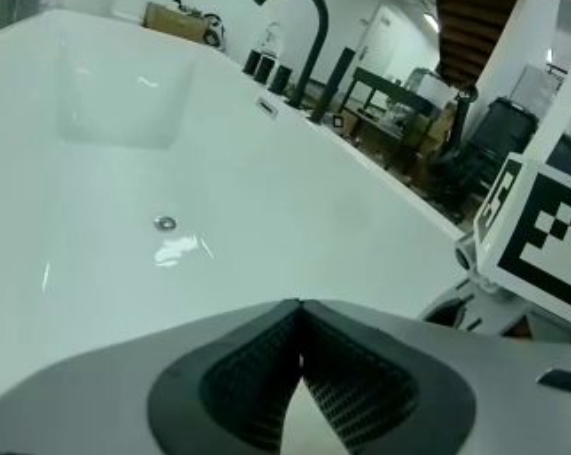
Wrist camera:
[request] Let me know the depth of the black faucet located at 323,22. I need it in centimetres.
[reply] 50.1 cm
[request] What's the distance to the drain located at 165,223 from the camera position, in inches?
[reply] 30.7 in
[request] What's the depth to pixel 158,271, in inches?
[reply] 25.6 in
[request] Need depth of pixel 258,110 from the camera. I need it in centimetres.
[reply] 69.6 cm
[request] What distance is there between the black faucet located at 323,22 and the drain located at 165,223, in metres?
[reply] 0.707 m
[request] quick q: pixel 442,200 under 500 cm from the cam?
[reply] yes
